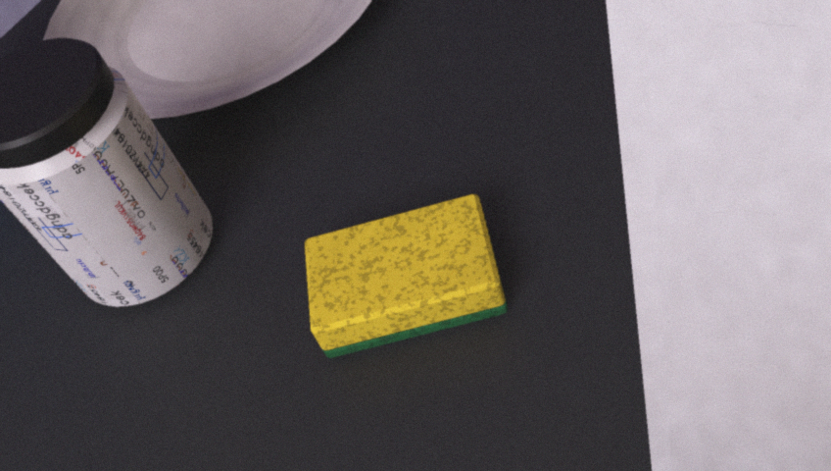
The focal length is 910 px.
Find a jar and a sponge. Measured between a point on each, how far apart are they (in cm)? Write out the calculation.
Jar: at (95, 175), depth ≈ 40.7 cm
Sponge: at (402, 277), depth ≈ 41.5 cm
Difference in the image plane ≈ 14.5 cm
Depth difference = 41.5 - 40.7 = 0.8 cm
Total distance = √(difference in the image plane² + depth difference²) = √(14.5² + 0.8²) = 14.5 cm
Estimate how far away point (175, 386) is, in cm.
43.9
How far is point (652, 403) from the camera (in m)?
0.311
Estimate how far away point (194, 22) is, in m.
0.623
